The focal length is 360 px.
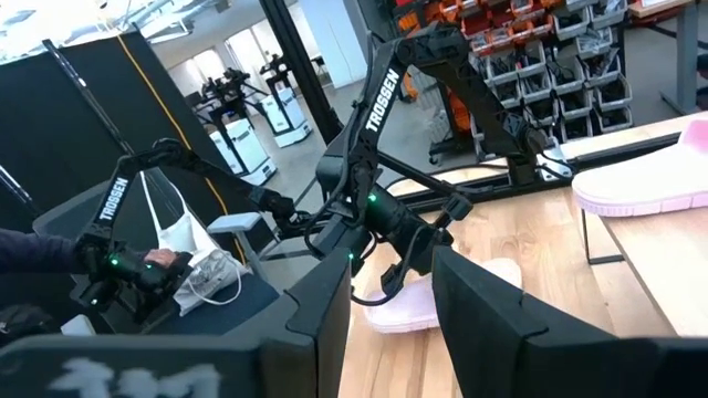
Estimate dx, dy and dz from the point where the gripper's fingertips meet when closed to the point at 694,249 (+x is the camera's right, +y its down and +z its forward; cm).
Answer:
(28.5, 2.4, 19.9)

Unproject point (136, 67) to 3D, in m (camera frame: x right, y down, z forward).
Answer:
(-1.420, -0.864, 2.292)

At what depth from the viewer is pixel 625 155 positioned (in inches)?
27.11

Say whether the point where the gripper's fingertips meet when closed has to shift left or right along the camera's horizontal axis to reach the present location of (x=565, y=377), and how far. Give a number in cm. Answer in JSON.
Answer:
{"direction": "right", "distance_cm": 1.8}

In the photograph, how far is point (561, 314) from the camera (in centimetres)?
6.4

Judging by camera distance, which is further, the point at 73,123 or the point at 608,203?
the point at 73,123

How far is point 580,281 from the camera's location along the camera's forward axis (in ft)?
1.69

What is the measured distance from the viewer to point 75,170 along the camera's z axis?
78.51 inches

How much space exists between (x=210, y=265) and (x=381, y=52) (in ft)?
4.02

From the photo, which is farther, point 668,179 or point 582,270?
point 582,270

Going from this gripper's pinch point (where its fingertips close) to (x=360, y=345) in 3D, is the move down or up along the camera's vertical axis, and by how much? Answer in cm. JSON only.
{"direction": "down", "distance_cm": 21.7}

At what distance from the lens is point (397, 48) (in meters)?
0.49

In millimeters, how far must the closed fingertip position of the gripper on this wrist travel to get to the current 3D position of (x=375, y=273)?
631

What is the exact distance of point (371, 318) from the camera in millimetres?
584

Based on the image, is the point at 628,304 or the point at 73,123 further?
the point at 73,123

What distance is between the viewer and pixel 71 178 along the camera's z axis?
1.97m

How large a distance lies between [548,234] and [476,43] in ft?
6.34

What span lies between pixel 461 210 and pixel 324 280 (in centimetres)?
43.9

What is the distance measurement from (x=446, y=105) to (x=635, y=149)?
7.708 feet

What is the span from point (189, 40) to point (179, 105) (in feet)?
9.43

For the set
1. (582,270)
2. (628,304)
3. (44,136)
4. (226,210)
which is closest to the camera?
(628,304)

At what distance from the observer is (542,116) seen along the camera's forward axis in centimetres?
235.1

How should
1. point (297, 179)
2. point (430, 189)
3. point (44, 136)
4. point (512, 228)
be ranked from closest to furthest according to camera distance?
1. point (512, 228)
2. point (430, 189)
3. point (44, 136)
4. point (297, 179)

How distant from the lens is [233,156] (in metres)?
4.15

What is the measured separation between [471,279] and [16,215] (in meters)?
2.42

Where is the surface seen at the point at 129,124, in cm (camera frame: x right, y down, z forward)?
(-141.8, -48.2, 222.4)

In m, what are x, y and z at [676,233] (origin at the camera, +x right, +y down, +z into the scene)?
(0.298, 0.030, 0.327)
